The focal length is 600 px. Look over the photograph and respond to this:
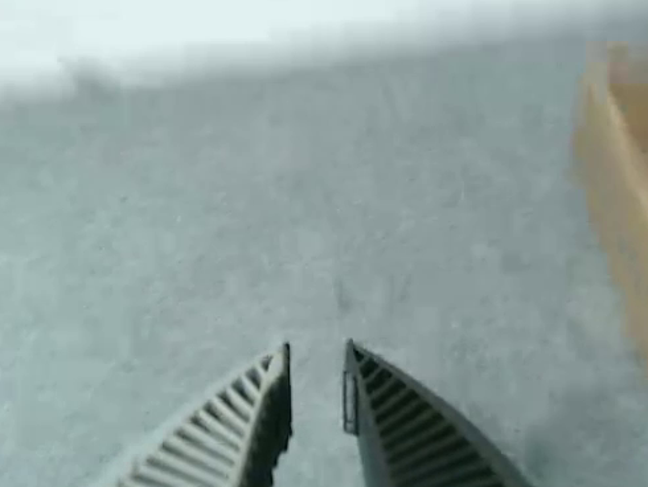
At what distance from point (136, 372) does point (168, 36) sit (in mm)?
345

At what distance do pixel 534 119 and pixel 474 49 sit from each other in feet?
0.332

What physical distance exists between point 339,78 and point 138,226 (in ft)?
0.673

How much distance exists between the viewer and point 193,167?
430mm

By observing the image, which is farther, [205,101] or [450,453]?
[205,101]

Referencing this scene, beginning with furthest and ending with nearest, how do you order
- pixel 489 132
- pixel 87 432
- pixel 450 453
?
pixel 489 132 → pixel 87 432 → pixel 450 453

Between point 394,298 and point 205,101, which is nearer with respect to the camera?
point 394,298

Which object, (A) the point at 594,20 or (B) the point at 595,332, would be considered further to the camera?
(A) the point at 594,20

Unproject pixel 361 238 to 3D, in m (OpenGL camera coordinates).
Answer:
(0.023, 0.003, -0.365)

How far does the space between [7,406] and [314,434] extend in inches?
6.41

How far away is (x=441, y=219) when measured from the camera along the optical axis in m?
0.370

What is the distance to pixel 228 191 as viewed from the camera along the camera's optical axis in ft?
1.341

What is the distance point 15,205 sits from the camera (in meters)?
0.426

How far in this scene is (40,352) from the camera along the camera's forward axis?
335 mm

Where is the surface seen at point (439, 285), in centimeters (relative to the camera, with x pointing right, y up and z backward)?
(6.5, -2.4, -33.3)

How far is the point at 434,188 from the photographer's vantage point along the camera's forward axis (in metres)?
0.390

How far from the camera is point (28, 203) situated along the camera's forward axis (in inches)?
16.70

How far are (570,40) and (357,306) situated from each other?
314 millimetres

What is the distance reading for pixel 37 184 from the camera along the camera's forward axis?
17.24 inches

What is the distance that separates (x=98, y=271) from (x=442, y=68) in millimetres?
305

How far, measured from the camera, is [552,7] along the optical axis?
0.527 metres

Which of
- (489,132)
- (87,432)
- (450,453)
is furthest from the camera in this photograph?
(489,132)

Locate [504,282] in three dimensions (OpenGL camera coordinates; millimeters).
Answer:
(101, -22, -329)
